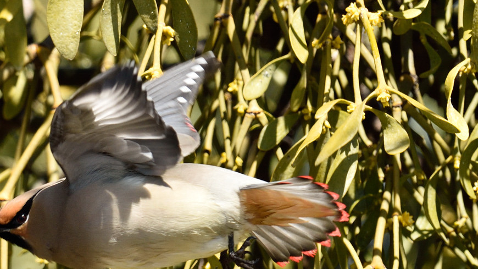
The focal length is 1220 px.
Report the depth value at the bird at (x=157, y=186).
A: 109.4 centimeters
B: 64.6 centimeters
B
